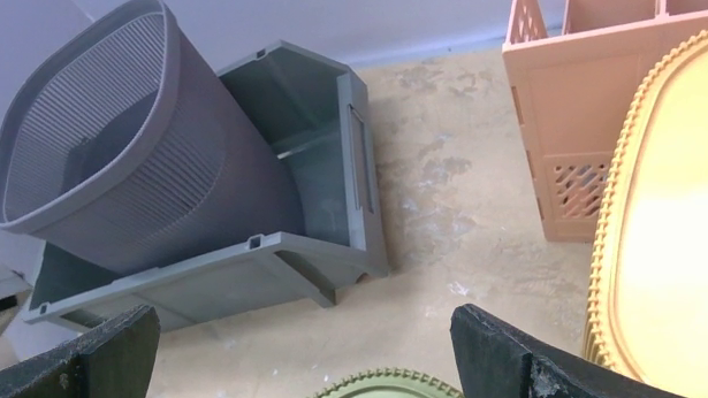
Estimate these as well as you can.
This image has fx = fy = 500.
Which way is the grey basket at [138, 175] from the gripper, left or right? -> Left.
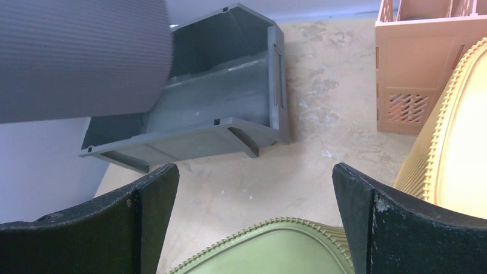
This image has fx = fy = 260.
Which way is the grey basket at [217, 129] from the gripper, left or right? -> Left.
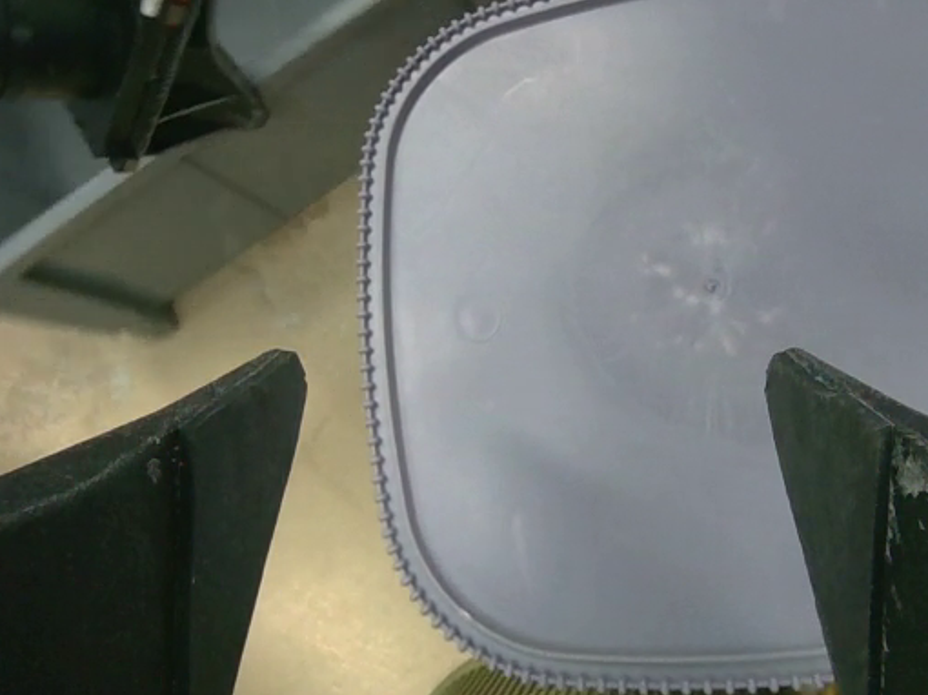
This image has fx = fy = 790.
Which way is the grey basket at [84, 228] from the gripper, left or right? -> Left.
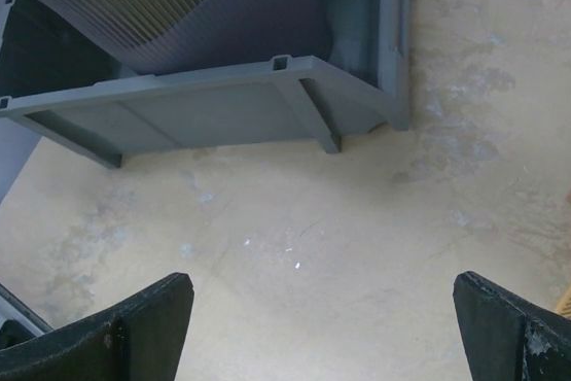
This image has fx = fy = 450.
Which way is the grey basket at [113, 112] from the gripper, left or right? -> Left.
